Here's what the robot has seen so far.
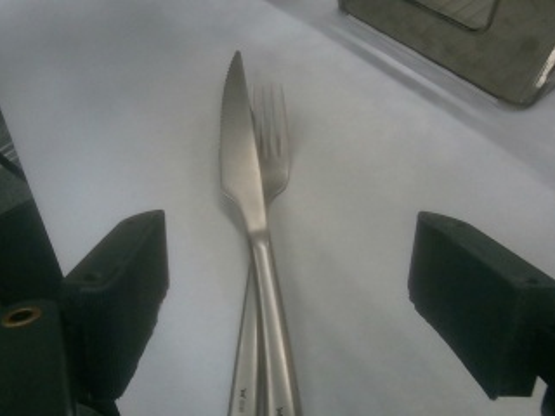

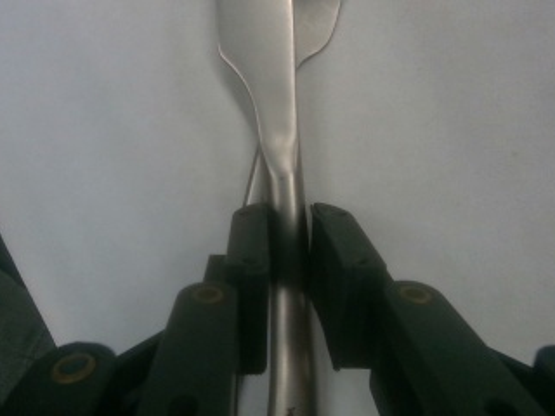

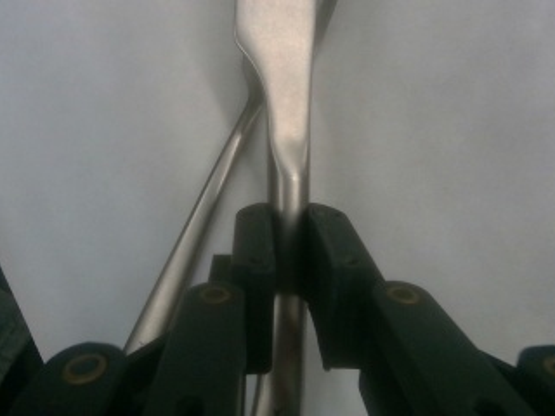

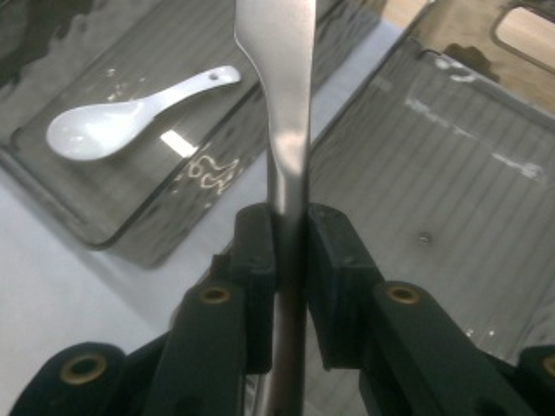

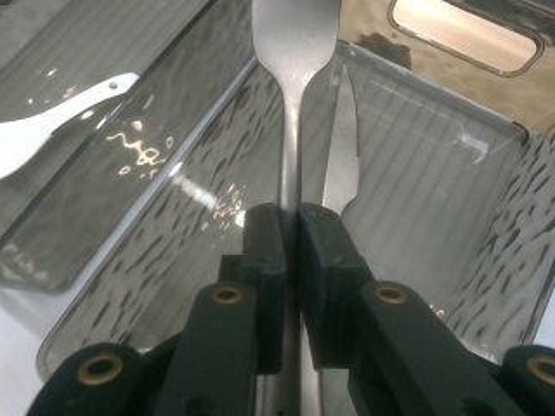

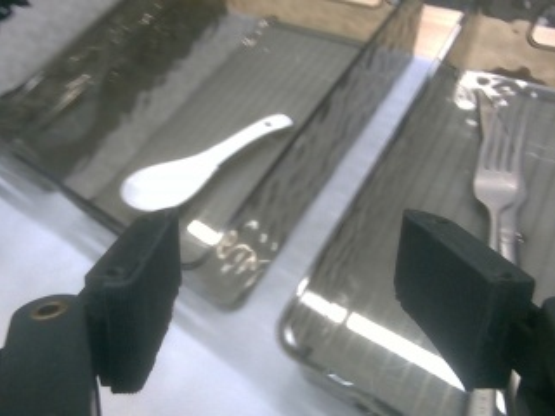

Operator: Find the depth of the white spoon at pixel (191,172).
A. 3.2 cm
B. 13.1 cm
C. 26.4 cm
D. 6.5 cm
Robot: C
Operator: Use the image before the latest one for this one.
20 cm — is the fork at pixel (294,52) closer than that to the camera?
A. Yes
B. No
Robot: A
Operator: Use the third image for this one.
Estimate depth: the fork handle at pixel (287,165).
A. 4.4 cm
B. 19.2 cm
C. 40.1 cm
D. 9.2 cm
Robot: D
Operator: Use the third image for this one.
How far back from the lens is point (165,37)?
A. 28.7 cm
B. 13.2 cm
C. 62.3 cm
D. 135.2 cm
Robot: B
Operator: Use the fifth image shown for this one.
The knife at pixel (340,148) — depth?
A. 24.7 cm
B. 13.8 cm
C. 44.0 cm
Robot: A
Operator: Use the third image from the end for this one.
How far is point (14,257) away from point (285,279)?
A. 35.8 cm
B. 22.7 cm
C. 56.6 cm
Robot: B
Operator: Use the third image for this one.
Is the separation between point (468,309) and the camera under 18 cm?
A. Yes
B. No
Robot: A
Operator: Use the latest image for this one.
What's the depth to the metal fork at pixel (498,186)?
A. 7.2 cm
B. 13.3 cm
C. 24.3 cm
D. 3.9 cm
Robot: C
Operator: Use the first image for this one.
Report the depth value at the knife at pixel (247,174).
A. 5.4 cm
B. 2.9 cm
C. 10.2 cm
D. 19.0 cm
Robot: D
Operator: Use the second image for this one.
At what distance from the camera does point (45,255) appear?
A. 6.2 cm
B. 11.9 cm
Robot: B
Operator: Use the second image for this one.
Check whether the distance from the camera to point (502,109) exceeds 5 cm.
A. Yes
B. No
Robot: A
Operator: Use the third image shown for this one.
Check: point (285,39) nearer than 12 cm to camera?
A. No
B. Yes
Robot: B
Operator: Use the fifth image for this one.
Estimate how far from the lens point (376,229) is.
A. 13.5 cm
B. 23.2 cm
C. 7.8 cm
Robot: B
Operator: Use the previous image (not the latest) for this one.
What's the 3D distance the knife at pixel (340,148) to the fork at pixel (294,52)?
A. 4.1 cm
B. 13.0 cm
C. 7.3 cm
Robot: B
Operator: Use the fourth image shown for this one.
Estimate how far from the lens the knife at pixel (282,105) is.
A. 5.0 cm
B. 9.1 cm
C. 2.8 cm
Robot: B
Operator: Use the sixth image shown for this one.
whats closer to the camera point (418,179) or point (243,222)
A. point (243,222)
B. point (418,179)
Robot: A
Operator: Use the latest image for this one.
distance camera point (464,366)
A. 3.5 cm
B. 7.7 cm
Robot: B
